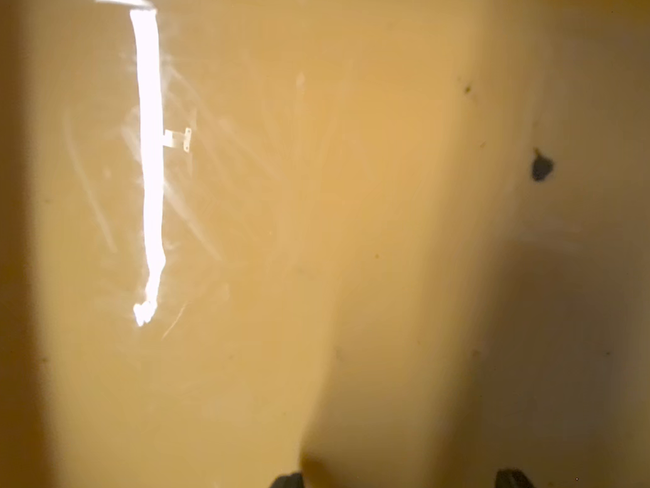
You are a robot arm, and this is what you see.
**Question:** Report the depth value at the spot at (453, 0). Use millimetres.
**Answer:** Approximately 76 millimetres.

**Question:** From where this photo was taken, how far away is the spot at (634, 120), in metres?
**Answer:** Approximately 0.079 metres.

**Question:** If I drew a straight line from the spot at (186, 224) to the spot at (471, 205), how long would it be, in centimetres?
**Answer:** Approximately 5.8 centimetres.

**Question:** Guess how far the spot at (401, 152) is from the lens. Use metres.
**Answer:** Approximately 0.083 metres.

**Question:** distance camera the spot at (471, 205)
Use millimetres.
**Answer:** Approximately 85 millimetres.

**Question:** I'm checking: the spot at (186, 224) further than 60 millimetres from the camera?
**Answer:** Yes.

